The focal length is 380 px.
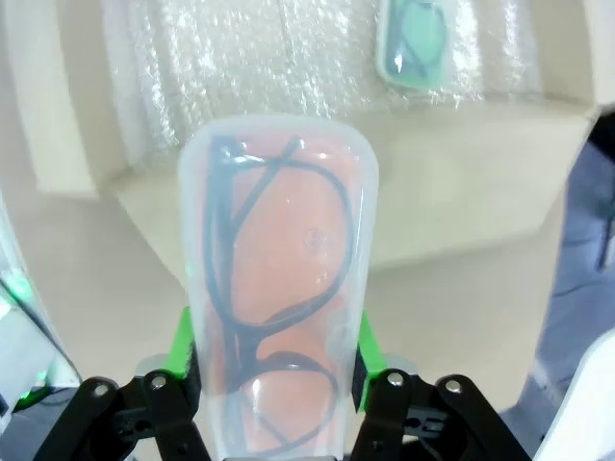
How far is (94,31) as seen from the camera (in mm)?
200

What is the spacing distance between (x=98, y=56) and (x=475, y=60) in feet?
0.979

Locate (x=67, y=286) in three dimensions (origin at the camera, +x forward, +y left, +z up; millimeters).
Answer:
(341, 257, -60)

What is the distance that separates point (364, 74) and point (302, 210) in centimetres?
21.1

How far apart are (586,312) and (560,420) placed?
146.6cm

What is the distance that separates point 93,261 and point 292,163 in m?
0.310

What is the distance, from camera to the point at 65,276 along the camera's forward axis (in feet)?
1.104

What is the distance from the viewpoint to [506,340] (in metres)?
0.421

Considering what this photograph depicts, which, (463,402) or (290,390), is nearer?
(463,402)

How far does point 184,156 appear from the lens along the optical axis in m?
0.111

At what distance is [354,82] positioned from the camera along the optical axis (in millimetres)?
283

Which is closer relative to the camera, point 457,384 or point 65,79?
point 457,384

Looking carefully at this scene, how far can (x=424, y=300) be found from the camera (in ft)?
1.247

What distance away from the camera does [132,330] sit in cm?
36.7

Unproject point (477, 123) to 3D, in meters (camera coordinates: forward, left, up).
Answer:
(0.229, -0.114, 0.072)

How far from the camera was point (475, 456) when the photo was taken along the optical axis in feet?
0.255

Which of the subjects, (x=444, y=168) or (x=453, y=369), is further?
(x=453, y=369)
